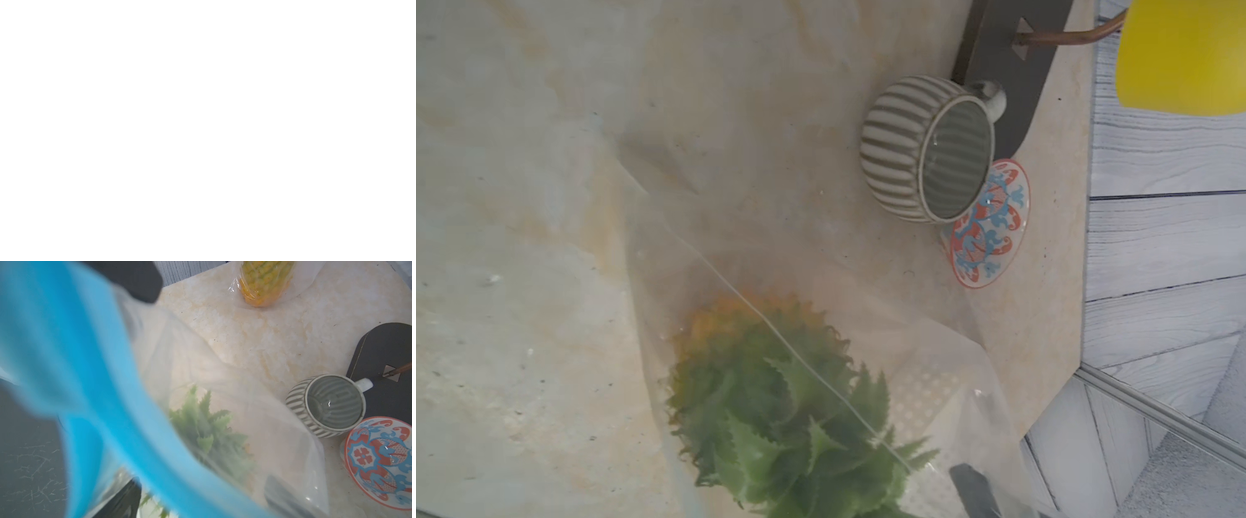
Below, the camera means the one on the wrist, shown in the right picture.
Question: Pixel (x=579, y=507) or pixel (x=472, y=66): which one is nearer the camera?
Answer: Pixel (x=472, y=66)

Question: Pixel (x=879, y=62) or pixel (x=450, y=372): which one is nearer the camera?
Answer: Pixel (x=450, y=372)

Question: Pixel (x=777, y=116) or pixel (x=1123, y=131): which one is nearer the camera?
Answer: Pixel (x=777, y=116)

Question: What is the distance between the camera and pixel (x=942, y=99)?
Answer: 29.5 centimeters

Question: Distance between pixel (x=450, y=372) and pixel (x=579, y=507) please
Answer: 12.5 centimeters

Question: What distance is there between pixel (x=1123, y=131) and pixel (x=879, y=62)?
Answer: 40.0 centimeters

